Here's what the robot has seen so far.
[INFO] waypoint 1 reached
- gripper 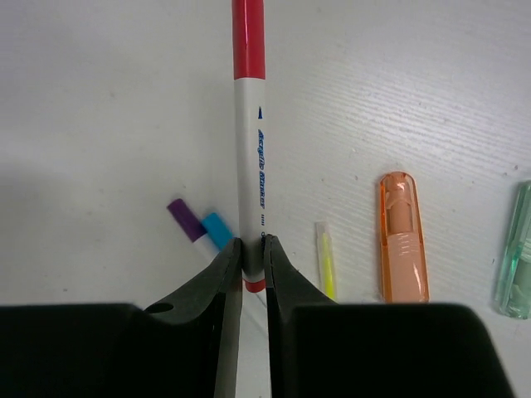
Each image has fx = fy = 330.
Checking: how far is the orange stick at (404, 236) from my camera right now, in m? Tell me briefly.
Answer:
The orange stick at (404, 236) sits about 0.197 m away.
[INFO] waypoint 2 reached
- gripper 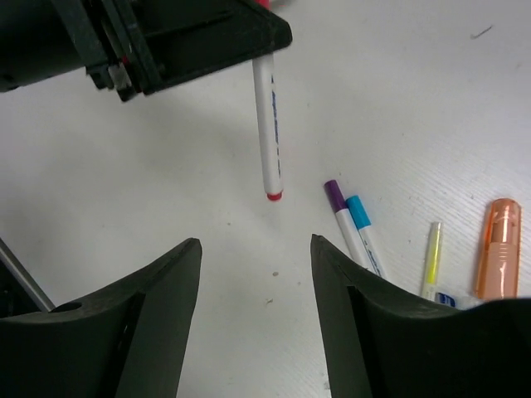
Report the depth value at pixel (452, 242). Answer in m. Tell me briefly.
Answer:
I'd say 0.278 m.
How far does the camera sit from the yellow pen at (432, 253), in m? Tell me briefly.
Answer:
Estimated at 0.277 m.
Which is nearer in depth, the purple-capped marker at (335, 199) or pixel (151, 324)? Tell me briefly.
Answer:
The closer one is pixel (151, 324).
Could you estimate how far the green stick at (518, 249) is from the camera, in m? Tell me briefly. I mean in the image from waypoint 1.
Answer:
Approximately 0.194 m.
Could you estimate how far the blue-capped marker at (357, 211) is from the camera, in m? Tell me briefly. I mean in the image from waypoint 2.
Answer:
Approximately 0.297 m.
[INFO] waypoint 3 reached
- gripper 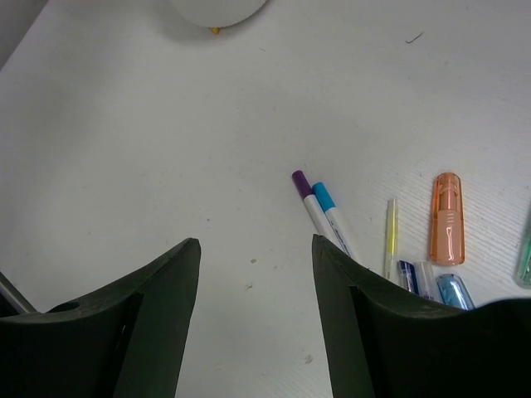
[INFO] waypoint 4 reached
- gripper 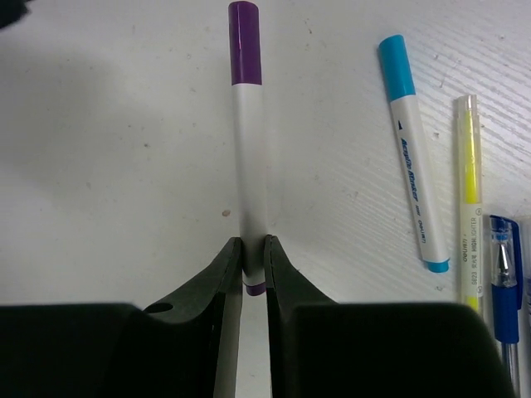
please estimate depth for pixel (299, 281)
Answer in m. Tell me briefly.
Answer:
Approximately 0.091 m.
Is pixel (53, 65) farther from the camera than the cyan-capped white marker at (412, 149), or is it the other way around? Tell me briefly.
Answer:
The more distant is pixel (53, 65).
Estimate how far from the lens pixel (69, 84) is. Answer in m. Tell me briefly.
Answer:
Around 0.224 m.
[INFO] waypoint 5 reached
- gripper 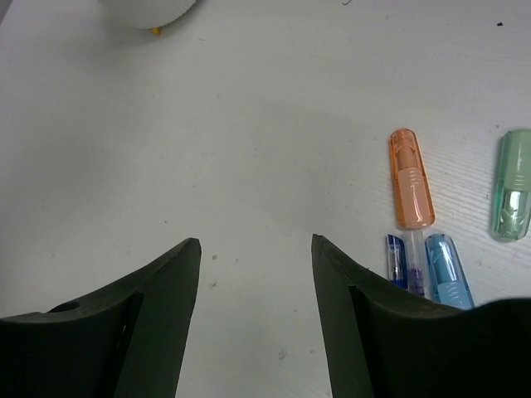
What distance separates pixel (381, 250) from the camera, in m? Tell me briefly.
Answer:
0.272 m or so.
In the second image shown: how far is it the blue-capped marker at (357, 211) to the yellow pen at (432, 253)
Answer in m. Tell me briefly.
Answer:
I'd say 0.070 m.
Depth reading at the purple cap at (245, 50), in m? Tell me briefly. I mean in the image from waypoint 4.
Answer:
About 0.127 m.
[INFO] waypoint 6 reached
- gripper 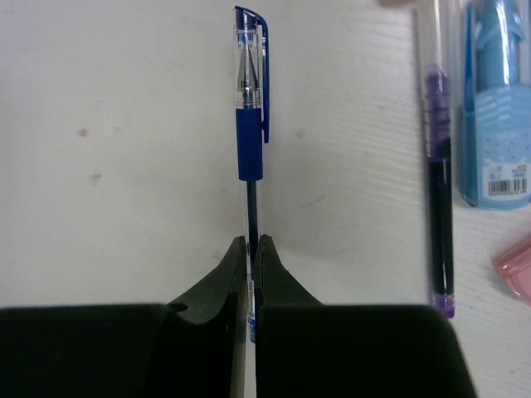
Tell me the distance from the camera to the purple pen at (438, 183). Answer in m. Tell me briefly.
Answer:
Around 0.142 m.
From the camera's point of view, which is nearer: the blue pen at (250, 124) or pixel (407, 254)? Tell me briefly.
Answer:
Going with the blue pen at (250, 124).
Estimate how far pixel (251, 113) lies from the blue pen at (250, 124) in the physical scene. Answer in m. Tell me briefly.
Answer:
Around 0.004 m, point to point.
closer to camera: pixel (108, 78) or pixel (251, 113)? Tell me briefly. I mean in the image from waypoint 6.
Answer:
Pixel (251, 113) is the nearer one.
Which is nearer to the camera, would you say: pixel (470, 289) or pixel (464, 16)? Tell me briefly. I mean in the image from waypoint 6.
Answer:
Pixel (464, 16) sits closer.
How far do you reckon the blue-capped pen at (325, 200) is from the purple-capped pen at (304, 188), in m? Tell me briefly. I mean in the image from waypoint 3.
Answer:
They're about 0.026 m apart.
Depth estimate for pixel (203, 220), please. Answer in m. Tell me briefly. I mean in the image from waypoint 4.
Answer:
Maybe 0.211 m.
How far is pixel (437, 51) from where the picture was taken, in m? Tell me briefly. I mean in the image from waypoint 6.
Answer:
Maybe 0.132 m.
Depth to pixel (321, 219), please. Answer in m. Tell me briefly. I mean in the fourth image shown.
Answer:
About 0.190 m from the camera.
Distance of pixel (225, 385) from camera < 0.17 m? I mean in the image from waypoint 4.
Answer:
yes
